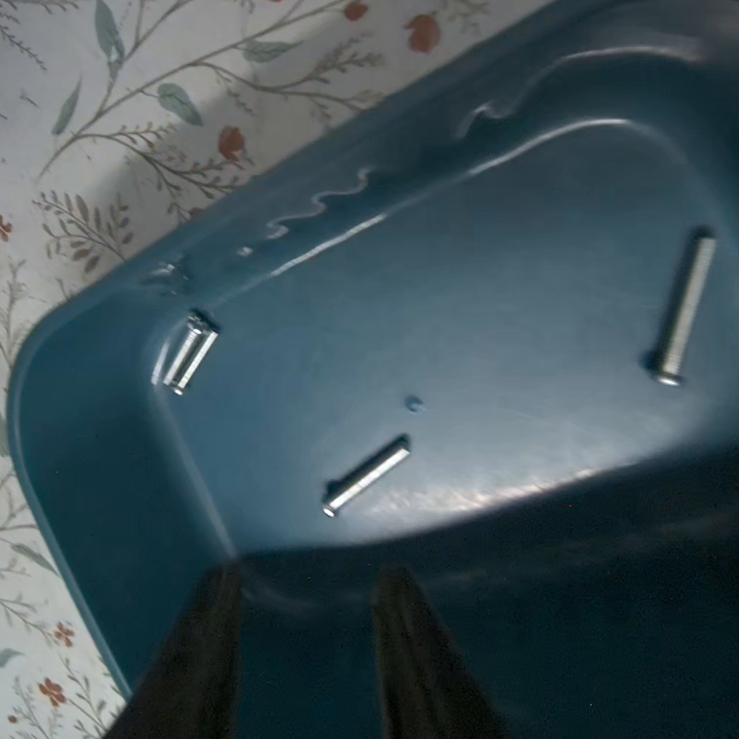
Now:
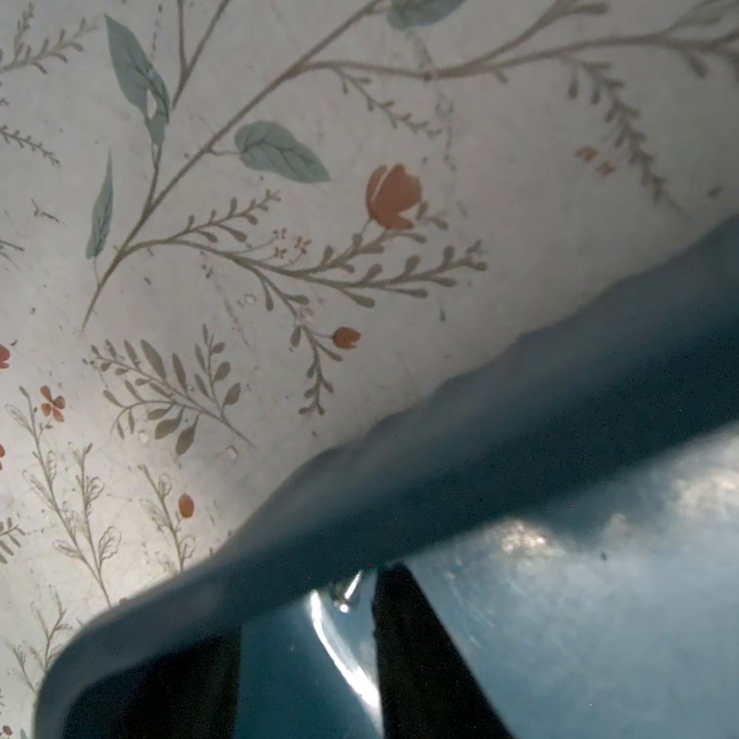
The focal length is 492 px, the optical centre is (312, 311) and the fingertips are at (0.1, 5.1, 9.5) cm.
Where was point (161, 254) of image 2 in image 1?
[101, 143]
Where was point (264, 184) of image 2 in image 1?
[169, 118]
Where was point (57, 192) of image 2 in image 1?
[40, 88]
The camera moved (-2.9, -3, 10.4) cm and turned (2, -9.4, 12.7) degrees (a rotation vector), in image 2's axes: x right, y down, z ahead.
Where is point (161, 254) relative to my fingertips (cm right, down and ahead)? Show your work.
Same point in image 1: (101, 143)
Lens distortion: small, but non-square pixels can throw off triangulation
Depth ≈ 13.5 cm
Right of the camera = (x − centre x) × depth ÷ focal length = (161 − 312) × 13.5 ÷ 492 = -4.1 cm
Down from the camera = (y − centre y) × depth ÷ focal length = (254 − 311) × 13.5 ÷ 492 = -1.6 cm
Offset = (right, down, depth) − fingertips = (-4.1, -1.6, 13.5) − (0.1, 5.1, 9.5) = (-4.2, -6.7, 4.0) cm
Between the fingers? no
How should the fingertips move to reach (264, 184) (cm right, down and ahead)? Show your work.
Same point in image 1: (169, 118)
Lens distortion: small, but non-square pixels can throw off triangulation
Depth ≈ 11.6 cm
Right of the camera ≈ -1.1 cm
Down from the camera ≈ -2.8 cm
Offset = (right, down, depth) − fingertips = (-1.1, -2.8, 11.6) − (0.1, 5.1, 9.5) = (-1.2, -7.9, 2.1) cm
Between the fingers? no
